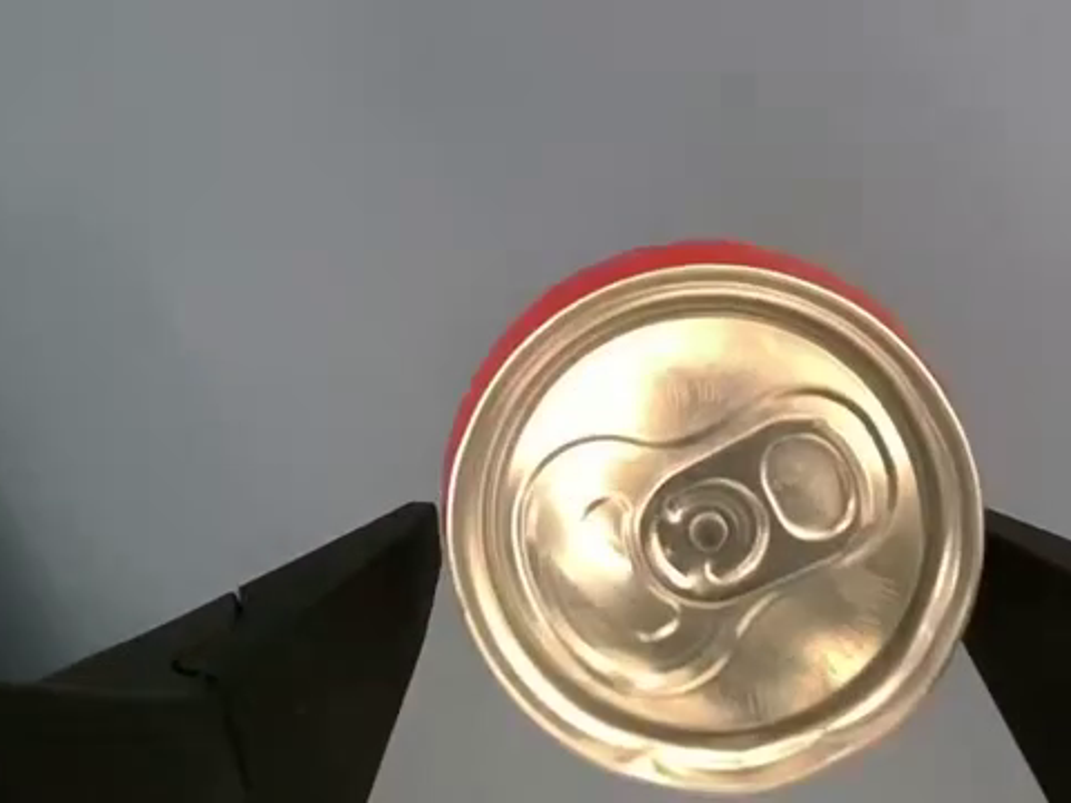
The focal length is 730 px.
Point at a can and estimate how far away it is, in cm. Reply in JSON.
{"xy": [715, 534], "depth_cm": 8.9}
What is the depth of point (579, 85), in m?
0.194
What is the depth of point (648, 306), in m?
0.087
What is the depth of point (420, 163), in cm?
19.7
